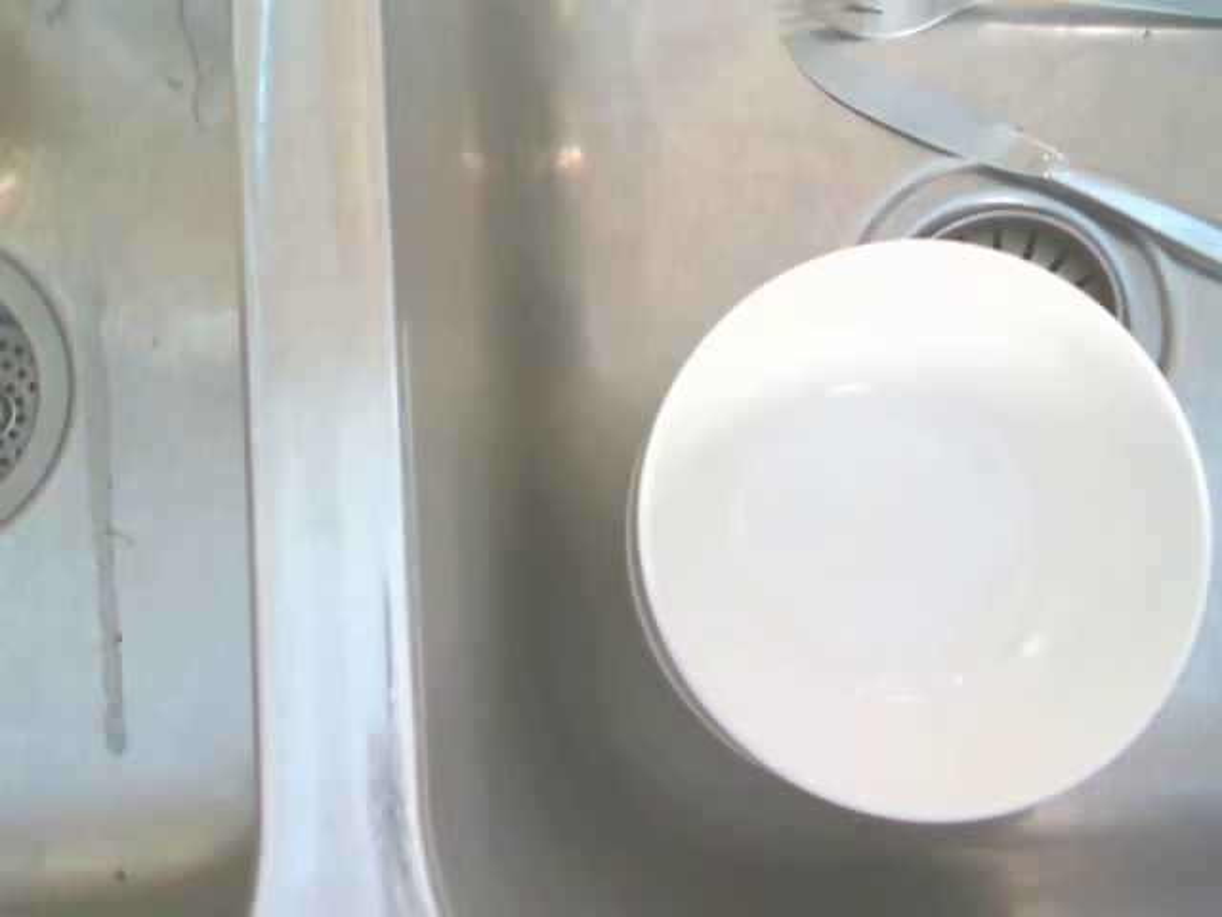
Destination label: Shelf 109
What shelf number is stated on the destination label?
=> The destination label states shelf number 109.
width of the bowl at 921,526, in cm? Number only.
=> 15.4
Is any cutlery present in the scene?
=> Yes, cutlery is present.
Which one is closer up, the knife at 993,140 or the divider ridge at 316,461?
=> divider ridge
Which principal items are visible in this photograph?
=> Stacked white bowls, cutlery, a metal sink and drains.
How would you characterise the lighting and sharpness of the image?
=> Brightly lit, with slightly soft focus.
